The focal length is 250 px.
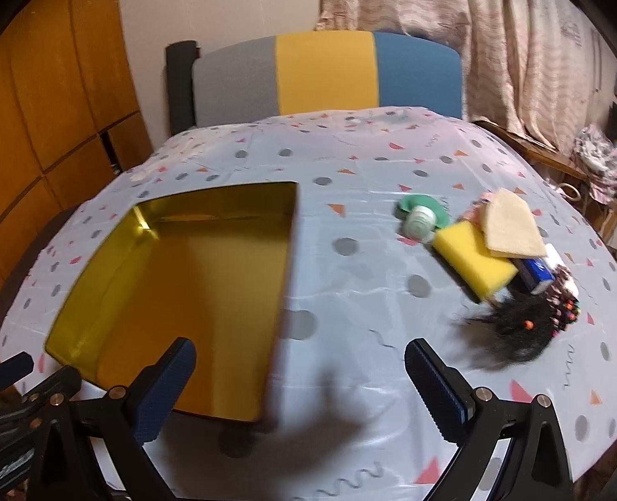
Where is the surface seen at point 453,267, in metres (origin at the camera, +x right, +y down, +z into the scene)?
(0.171, 0.017, 0.259)

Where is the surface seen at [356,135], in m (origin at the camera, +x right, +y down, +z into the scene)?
(0.129, -0.308, 0.612)

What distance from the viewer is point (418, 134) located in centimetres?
55.0

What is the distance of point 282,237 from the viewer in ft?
1.03

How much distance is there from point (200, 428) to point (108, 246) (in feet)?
0.93

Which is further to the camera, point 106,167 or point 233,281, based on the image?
point 106,167

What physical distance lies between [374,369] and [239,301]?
0.15 meters

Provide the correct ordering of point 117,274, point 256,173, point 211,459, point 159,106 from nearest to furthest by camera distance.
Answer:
1. point 211,459
2. point 117,274
3. point 256,173
4. point 159,106

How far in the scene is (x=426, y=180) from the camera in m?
0.42

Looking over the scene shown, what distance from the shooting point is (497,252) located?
22.9 cm

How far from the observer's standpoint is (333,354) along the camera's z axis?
0.20 metres

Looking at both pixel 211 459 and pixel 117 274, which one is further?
pixel 117 274

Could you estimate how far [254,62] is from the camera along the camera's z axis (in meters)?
0.78

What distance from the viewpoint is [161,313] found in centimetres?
23.8

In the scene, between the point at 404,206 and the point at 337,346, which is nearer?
the point at 337,346

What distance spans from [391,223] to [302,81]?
0.79m

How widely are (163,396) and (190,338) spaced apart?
16.2 cm

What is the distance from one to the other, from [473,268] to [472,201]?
0.21 meters

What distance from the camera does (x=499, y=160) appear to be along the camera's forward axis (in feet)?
1.52

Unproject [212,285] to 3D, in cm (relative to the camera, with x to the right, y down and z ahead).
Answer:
(-10.7, 3.8, 26.4)

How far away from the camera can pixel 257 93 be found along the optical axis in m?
0.84

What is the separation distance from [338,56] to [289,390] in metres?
1.02

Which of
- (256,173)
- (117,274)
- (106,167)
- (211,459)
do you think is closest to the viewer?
(211,459)
